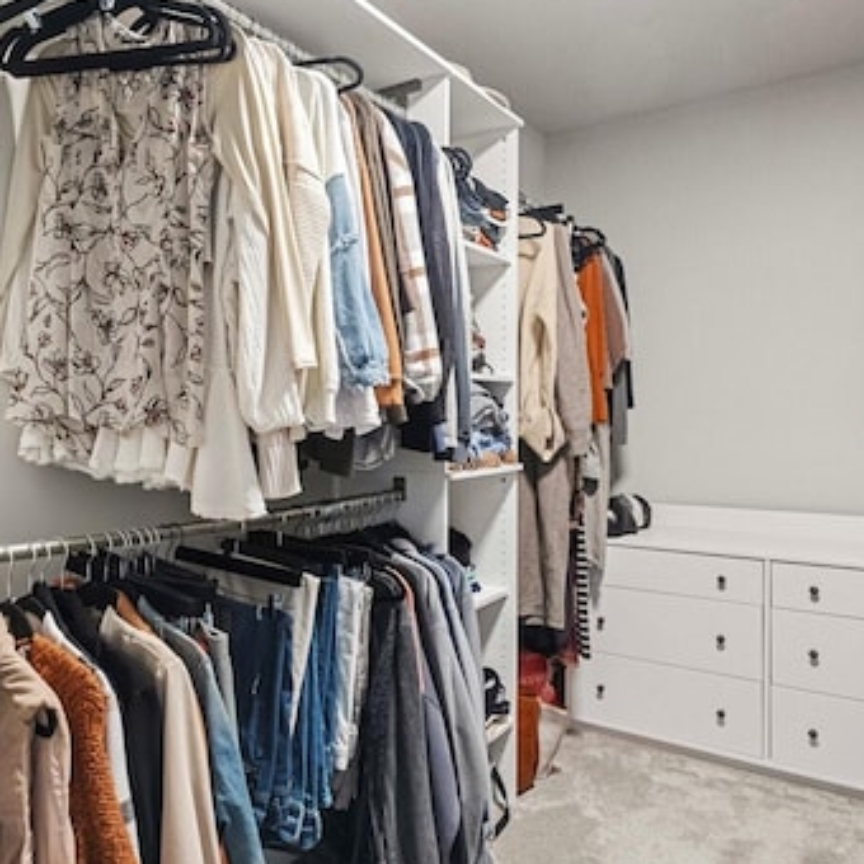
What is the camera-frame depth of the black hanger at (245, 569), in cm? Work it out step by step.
Edges: (175, 550), (302, 579)
Actual span across the view ~ 25.5 cm
Span in the image = sqrt((302 - 175)**2 + (579 - 550)**2) = 130 px
Focal length ~ 750 px
Depth = focal length * actual span / span in the image = 750 * 25.5 / 130 = 147.1 cm
